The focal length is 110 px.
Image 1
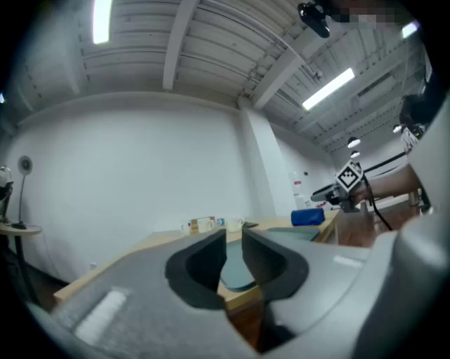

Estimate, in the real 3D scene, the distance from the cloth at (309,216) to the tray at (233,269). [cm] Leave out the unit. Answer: 37
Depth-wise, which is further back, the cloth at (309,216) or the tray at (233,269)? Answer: cloth
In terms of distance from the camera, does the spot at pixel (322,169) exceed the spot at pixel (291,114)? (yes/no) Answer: yes
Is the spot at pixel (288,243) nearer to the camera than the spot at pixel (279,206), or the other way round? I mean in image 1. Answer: spot at pixel (288,243)
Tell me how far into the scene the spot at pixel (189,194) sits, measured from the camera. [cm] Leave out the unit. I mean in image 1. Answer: 107
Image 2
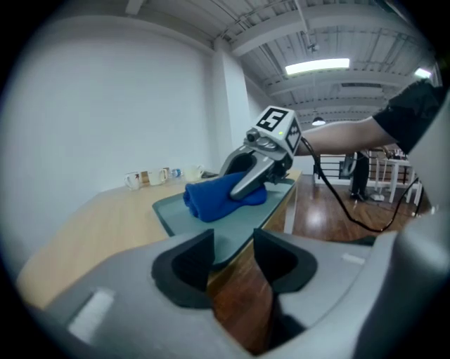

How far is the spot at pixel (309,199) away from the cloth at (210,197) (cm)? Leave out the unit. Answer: 219
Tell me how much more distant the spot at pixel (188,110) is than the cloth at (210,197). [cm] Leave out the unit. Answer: 85
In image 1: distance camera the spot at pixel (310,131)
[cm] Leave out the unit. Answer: 296
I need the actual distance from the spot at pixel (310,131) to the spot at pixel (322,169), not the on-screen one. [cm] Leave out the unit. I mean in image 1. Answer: 138
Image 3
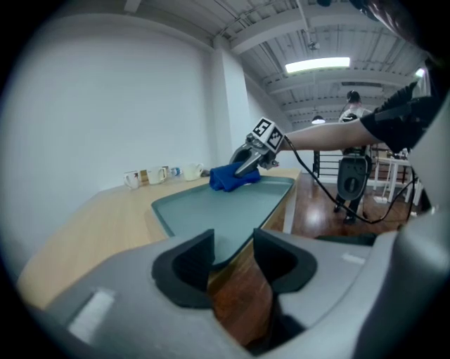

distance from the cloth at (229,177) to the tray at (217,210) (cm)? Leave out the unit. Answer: 13
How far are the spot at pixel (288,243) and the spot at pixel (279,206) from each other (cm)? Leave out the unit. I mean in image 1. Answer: 132
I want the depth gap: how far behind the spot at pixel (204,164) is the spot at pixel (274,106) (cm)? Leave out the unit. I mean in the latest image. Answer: 161
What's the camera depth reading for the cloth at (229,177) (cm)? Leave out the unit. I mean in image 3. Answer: 31
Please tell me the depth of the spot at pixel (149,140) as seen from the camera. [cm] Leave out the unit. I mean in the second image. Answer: 78
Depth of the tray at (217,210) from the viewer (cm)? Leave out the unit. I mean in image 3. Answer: 20
